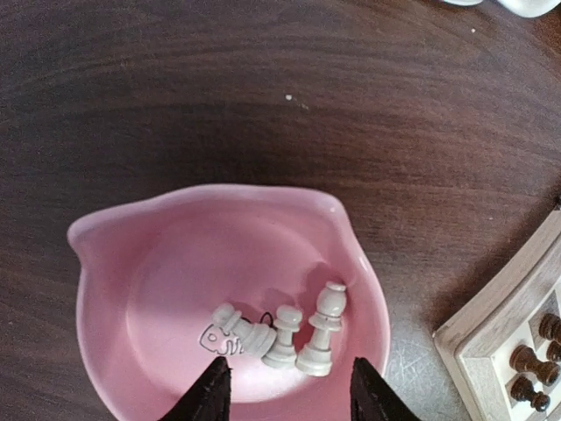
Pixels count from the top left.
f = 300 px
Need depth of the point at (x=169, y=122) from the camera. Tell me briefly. Looks like 13.3 centimeters.
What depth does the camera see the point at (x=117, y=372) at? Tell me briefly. Approximately 10.5 centimeters.
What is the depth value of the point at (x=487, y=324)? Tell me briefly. Around 12.6 centimeters.
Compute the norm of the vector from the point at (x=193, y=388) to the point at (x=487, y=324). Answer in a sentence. It comes to 14.4 centimeters.
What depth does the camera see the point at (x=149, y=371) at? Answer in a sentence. I'd estimate 12.2 centimeters.
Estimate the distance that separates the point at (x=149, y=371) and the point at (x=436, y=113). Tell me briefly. roughly 20.5 centimeters
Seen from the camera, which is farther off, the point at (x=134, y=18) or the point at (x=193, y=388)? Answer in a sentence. The more distant is the point at (x=134, y=18).
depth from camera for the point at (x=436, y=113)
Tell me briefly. Somewhere near 14.5 centimeters.
